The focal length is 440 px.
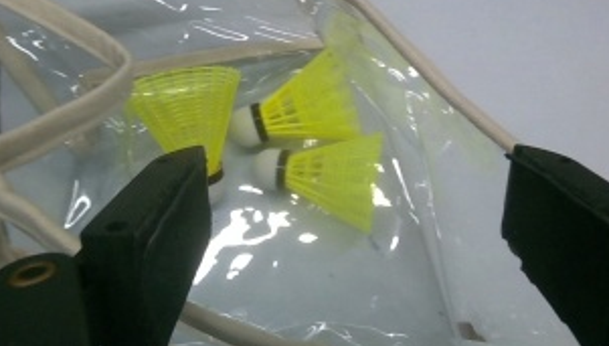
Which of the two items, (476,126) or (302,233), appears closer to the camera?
(302,233)

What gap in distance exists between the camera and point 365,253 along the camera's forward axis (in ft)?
0.961

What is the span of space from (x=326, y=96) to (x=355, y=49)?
3.28 inches

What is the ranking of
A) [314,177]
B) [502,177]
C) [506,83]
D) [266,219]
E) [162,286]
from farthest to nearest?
[506,83], [502,177], [266,219], [314,177], [162,286]

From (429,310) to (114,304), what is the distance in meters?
0.258

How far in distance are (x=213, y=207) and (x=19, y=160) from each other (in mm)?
166

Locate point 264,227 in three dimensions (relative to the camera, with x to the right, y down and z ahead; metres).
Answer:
(-0.026, 0.035, 0.285)

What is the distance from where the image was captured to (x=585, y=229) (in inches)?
2.93

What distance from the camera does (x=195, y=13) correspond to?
12.46 inches

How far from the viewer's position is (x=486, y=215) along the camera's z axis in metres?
0.322

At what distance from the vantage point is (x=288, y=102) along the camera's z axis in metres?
0.277

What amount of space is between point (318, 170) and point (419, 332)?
12.4cm

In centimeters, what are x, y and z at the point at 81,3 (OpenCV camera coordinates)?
(-15.5, -11.9, 30.0)

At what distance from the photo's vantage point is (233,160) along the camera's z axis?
0.293 meters

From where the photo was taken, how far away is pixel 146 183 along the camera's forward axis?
0.084m

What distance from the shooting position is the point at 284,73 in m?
0.318

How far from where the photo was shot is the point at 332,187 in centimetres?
26.1

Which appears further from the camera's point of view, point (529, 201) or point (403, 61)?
point (403, 61)

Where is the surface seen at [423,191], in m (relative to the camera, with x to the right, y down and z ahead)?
(0.086, 0.013, 0.316)

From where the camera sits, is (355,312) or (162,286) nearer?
(162,286)

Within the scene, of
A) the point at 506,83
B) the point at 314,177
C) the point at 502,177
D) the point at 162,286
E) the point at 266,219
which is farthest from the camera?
the point at 506,83

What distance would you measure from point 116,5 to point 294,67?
0.439 ft

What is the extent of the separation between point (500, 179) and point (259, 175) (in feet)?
0.611
